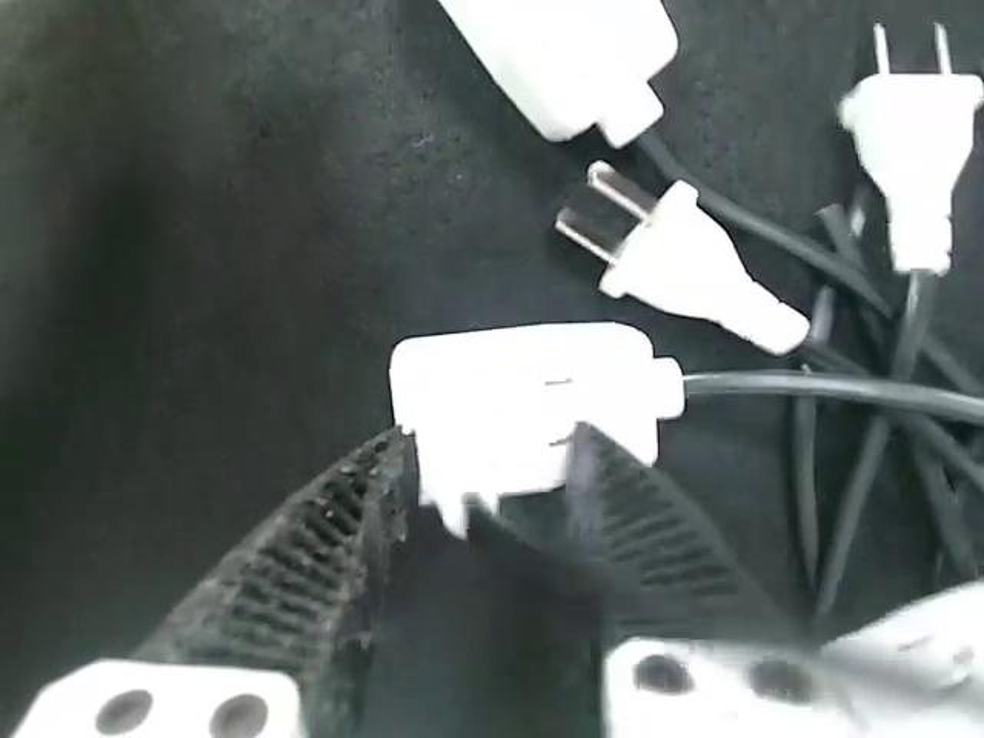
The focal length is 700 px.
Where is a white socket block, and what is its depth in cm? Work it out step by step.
Position in the image: (523, 392)
Edge pixels: (415, 444), (676, 362)
Size in pixels = sqrt((676 - 415)^2 + (444 - 362)^2) = 274 px
Real size ≈ 5.1 cm
Depth = focal length * real size / size in pixels = 700 * 5.1 / 274 = 13.0 cm
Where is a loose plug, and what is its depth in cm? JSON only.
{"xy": [677, 262], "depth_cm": 13.4}
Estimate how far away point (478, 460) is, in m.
0.128
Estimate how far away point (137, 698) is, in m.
0.074
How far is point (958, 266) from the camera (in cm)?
15.3
